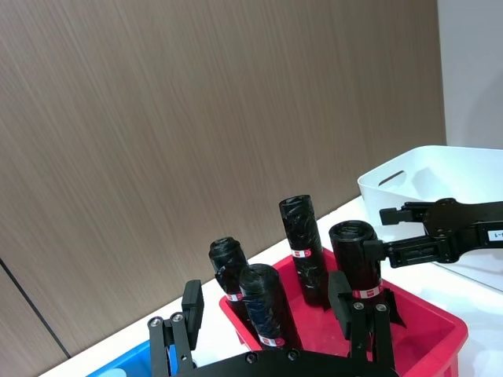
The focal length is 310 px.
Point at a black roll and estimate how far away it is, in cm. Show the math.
Pixel: (264, 298)
Endpoints: (248, 315), (288, 302)
Size in the image = √((288 - 248)² + (315 - 302)²) = 42 px
Actual size ≈ 4.1 cm
Distance = focal length · actual size / size in the image = 310 · 4.1 / 42 = 30.3 cm
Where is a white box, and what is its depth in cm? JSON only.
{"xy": [430, 173], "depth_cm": 62.0}
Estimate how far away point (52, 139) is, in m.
0.446
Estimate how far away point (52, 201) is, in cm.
46.0
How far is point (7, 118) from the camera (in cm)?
41.9
